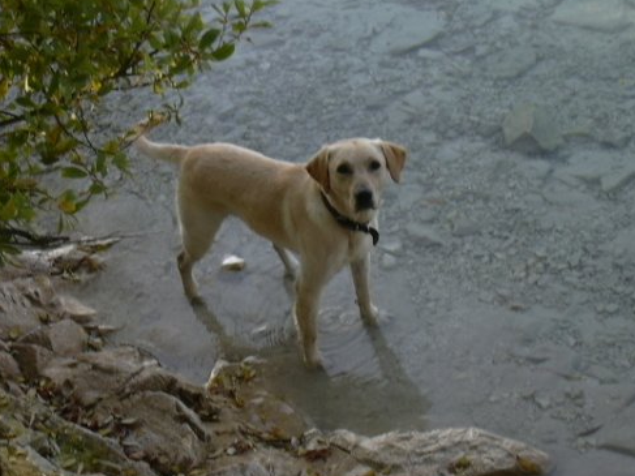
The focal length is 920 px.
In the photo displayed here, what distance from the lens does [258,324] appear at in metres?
5.44

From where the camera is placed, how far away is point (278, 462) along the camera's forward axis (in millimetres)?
4001

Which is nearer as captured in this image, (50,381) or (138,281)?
(50,381)

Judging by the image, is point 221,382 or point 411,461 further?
point 221,382

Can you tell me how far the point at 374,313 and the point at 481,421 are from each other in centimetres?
101

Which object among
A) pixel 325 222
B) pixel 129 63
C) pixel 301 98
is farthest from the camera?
pixel 301 98

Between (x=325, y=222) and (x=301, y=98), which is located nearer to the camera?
(x=325, y=222)

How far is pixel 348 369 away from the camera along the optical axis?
5.02 m

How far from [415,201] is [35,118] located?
3.82 meters

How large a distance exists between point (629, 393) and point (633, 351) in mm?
307

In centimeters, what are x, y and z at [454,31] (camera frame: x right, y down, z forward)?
(120, -180, 807)

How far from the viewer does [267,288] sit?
224 inches

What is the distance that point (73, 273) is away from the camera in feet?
19.5

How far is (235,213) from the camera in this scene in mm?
5243

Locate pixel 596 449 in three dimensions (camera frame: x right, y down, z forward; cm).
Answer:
(128, 97, 424)

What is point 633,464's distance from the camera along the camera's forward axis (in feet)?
13.5

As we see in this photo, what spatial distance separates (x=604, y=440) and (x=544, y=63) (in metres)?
3.97

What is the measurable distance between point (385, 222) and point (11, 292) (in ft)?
7.73

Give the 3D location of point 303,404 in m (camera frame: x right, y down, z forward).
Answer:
(-0.08, 0.87, 4.80)

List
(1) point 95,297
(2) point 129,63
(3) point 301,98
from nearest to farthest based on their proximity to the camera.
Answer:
(2) point 129,63 < (1) point 95,297 < (3) point 301,98

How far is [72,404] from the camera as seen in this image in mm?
4064

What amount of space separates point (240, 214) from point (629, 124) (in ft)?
9.86

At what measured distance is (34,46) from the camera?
256 cm
